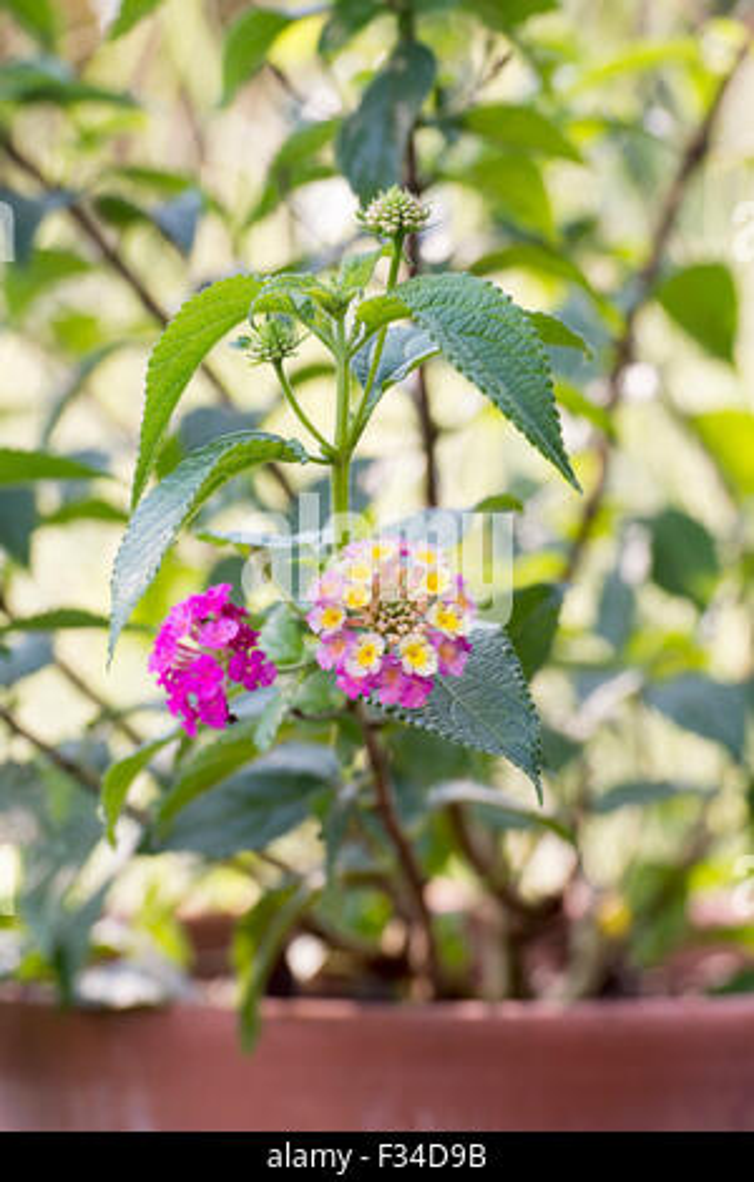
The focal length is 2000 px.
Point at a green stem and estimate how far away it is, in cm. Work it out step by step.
Location: (343, 436)
Endpoints: (340, 320), (340, 544)
Span in the image = 544 − 320 = 224 px
True span ≈ 4.4 cm
Depth = focal length × true span ÷ span in the image = 2000 × 4.4 ÷ 224 = 39.3 cm
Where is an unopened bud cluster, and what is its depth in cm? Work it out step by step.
Location: (393, 215)
Endpoints: (358, 220), (428, 209)
Span in the image = √((428 − 358)² + (220 − 209)²) = 71 px
True span ≈ 1.4 cm
Depth = focal length × true span ÷ span in the image = 2000 × 1.4 ÷ 71 = 39.4 cm
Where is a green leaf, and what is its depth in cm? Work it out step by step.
Location: (187, 360)
Endpoints: (131, 501), (237, 275)
Span in the image = √((237 − 131)² + (501 − 275)²) = 250 px
True span ≈ 4.7 cm
Depth = focal length × true span ÷ span in the image = 2000 × 4.7 ÷ 250 = 37.6 cm
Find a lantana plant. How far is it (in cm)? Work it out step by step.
Location: (355, 589)
Endpoints: (250, 1004), (378, 197)
Span in the image = √((378 − 250)² + (1004 − 197)²) = 817 px
True span ≈ 15.6 cm
Depth = focal length × true span ÷ span in the image = 2000 × 15.6 ÷ 817 = 38.2 cm
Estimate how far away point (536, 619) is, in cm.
46.5
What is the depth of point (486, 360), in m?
0.359
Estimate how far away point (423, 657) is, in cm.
36.8
